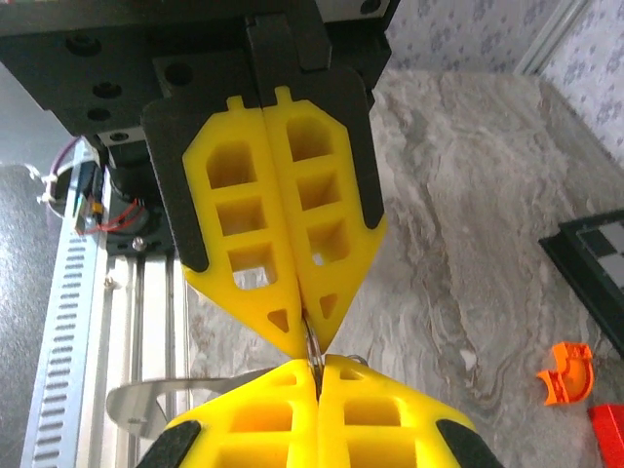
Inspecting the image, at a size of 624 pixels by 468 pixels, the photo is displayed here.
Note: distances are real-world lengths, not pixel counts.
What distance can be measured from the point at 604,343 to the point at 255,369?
0.42 m

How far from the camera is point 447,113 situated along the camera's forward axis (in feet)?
2.15

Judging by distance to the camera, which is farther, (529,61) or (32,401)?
(529,61)

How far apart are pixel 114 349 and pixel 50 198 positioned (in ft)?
0.66

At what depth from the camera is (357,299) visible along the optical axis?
17.00 inches

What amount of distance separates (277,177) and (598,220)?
57.8 cm

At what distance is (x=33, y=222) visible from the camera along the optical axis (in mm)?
417

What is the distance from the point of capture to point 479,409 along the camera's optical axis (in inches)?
15.20

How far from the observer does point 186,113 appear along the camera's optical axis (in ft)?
0.27

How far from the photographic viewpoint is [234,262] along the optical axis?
93mm

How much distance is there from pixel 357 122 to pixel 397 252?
400 millimetres

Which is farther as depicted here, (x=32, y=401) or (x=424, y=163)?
(x=424, y=163)

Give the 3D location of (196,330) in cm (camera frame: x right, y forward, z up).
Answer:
(-11.8, 38.3, -9.6)

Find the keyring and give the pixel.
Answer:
(312, 343)

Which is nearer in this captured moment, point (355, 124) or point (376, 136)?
point (355, 124)

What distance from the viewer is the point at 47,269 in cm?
39.2

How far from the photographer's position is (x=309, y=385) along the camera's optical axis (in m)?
0.08

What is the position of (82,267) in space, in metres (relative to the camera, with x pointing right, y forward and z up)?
(-0.244, 0.399, -0.035)
